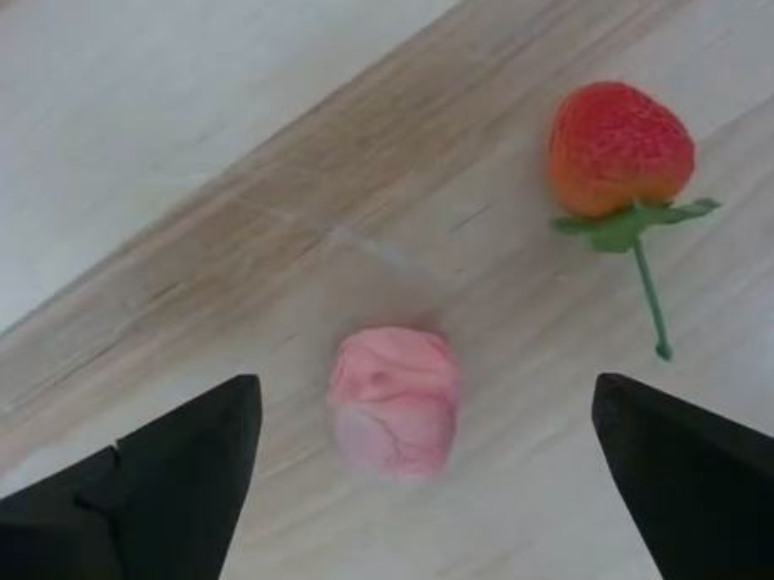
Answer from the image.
If the photo were rotated 90 degrees clockwise, which would be further left: the small strawberry at column 621, row 149 or the pink ball?
A: the pink ball B: the small strawberry

A

Is it accurate to tell a viewer of this photo that the pink ball sits on the left side of the small strawberry at column 621, row 149?
A: no B: yes

B

If a tracker's offset is estimated x minus true x (rightward positive), and it put the estimate on the small strawberry at column 621, row 149 when the truth was the pink ball, is the offset negative or positive?
A: negative B: positive

B

